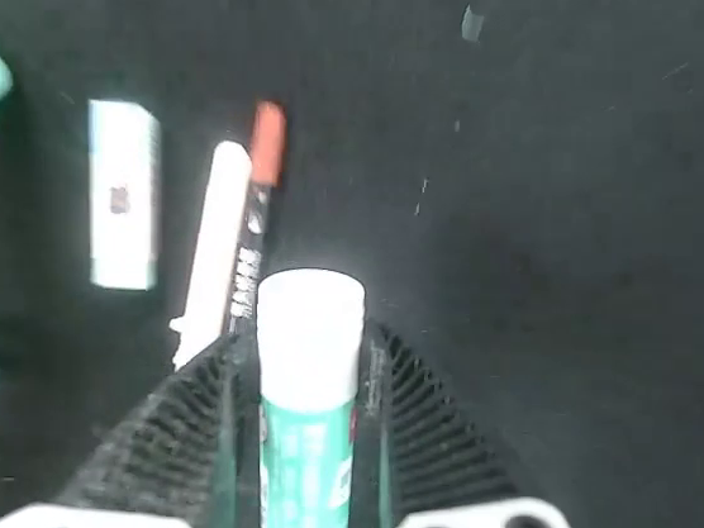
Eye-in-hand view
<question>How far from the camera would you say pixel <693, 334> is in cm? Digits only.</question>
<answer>23.3</answer>
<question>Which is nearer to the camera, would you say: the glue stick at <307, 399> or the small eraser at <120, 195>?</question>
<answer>glue stick</answer>
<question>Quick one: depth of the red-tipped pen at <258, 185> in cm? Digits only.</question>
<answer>20.2</answer>
